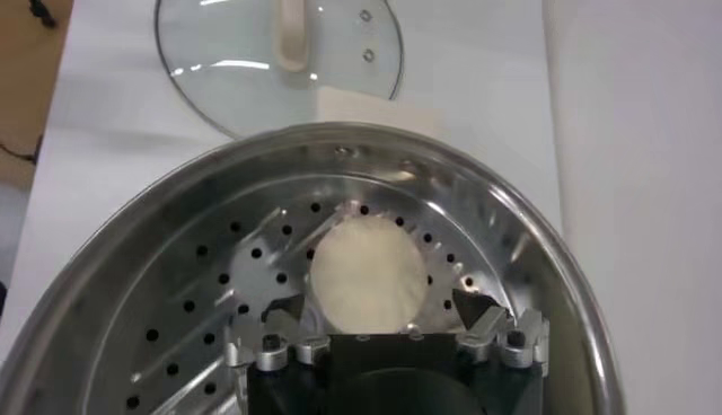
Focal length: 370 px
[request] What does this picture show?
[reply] A robot gripper is over a metal steamer pan with holes in its base and a round white bun-like item inside.
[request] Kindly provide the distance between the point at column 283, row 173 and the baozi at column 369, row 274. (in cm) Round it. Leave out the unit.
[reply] 9
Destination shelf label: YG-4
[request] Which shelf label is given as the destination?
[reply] YG-4
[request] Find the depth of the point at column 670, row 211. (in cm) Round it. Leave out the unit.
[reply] 39
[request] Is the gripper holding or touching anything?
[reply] The gripper's jaws are open around the near side of the round white item, but it's not clear whether they are touching it.
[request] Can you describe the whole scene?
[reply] A shiny metal pan with a perforated base sits on a white surface, with a pale round item inside it and a black and silver gripper reaching in from the bottom of the view. Behind the pan lies a clear glass lid with a metal rim and a light-coloured handle. A brown area with a dark cable is visible at the top left.
